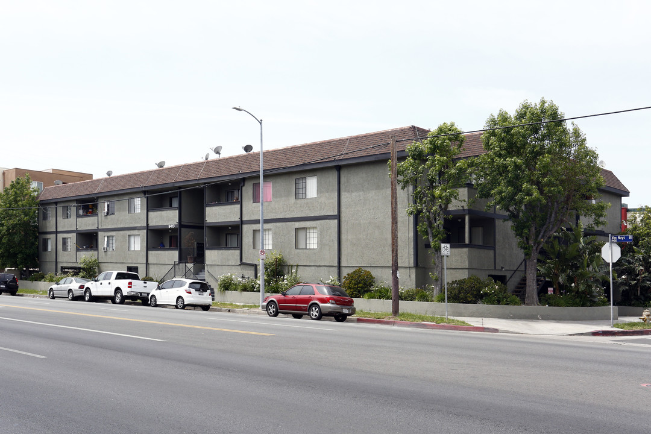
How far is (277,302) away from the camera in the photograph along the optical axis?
24.6m

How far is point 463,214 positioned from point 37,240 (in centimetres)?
4133

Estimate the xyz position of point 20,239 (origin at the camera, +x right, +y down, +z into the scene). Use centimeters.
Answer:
(-2631, 195, 5128)

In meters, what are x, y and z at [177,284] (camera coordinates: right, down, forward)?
(-7.29, 3.34, 29.30)

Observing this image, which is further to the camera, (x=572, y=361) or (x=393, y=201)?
(x=393, y=201)

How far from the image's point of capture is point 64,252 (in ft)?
165

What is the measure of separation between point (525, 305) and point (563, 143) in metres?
6.67

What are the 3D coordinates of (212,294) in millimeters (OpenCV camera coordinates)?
(-6202, 4250, 32656)

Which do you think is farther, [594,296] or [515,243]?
[515,243]

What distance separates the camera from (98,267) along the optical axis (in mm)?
45750

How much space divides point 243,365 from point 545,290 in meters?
24.2

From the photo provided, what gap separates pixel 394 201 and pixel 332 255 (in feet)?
26.2

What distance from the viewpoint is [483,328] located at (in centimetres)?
2033

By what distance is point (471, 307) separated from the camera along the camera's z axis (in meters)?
24.2

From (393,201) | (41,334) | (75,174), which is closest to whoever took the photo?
(41,334)

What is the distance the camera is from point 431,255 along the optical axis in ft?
93.2

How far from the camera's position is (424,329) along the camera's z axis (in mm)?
20484

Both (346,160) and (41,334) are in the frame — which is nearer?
(41,334)

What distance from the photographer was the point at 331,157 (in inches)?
1223

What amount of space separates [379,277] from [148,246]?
800 inches

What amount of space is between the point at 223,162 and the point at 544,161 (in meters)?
20.6

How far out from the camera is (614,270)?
30844 millimetres

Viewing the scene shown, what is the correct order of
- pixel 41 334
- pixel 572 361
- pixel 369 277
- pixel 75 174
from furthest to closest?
1. pixel 75 174
2. pixel 369 277
3. pixel 41 334
4. pixel 572 361
